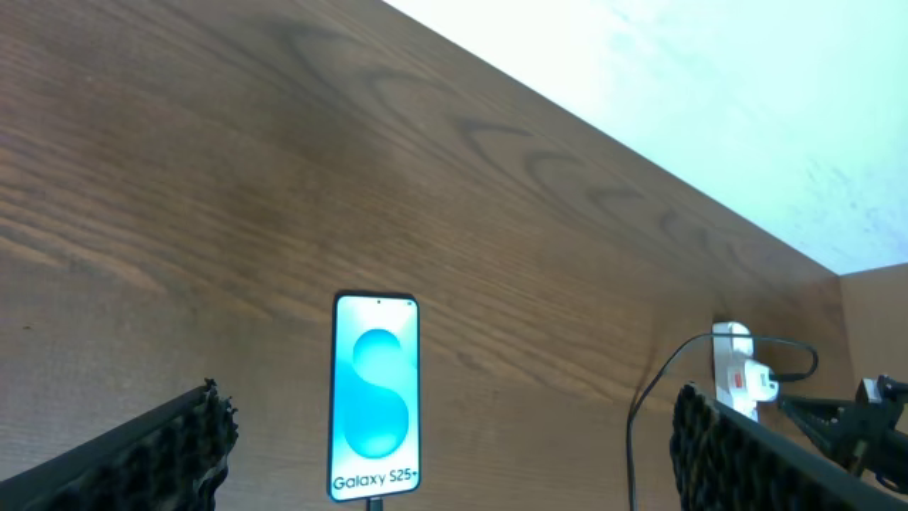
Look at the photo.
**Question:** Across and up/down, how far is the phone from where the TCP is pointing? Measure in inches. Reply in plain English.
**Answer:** 2.6 inches to the left and 8.4 inches down in the gripper's own frame.

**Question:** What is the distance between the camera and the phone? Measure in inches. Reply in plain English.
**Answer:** Around 14.4 inches.

